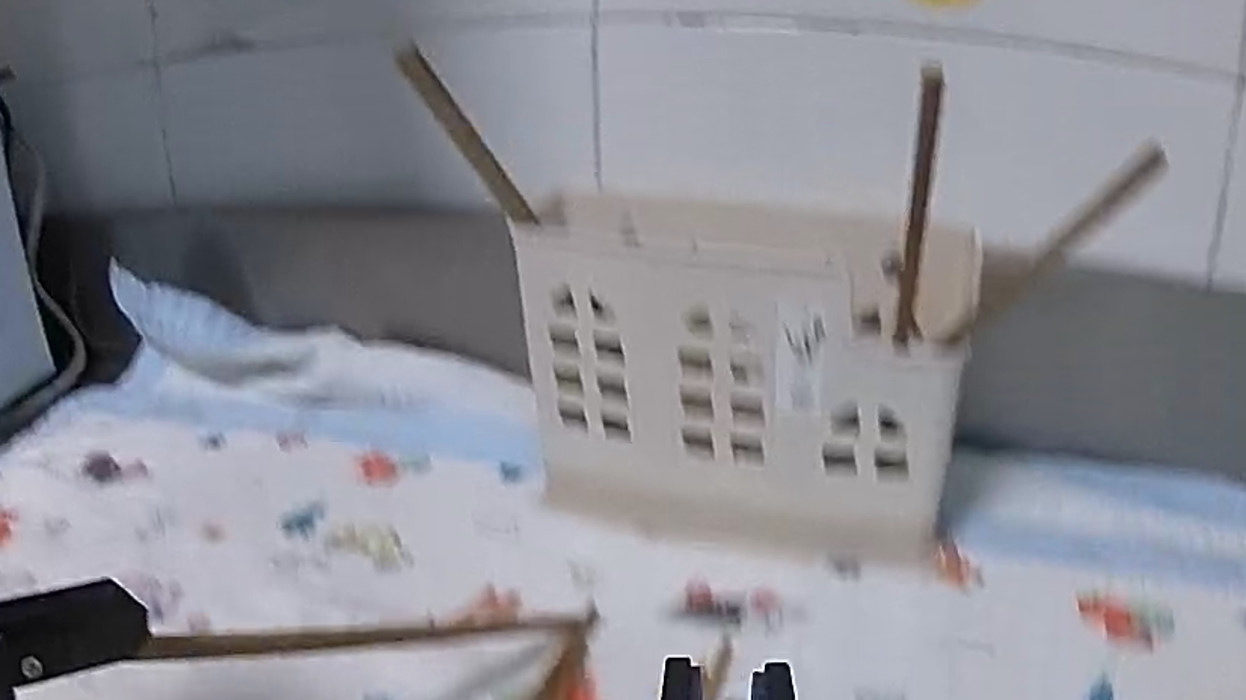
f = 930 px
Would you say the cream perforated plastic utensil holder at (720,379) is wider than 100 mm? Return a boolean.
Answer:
True
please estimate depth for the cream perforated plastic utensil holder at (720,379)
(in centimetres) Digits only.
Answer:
38.2
